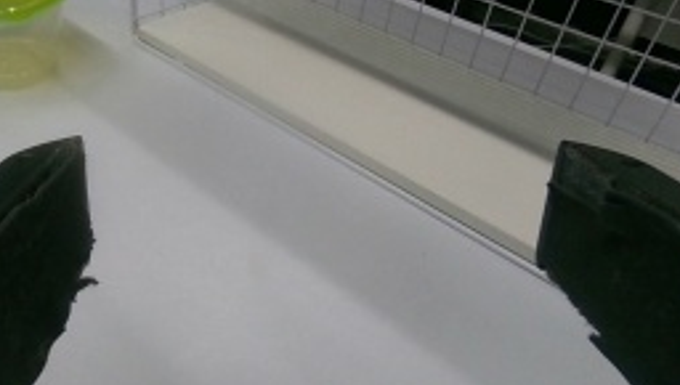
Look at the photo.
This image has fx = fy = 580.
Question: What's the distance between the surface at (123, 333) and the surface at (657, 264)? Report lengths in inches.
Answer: 8.6 inches

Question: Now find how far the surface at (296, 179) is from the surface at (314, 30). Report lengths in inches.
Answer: 6.8 inches

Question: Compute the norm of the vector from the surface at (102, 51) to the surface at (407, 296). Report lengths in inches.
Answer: 11.4 inches

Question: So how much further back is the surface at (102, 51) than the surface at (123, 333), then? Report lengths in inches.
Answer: 6.6 inches

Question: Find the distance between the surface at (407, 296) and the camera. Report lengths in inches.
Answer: 11.5 inches

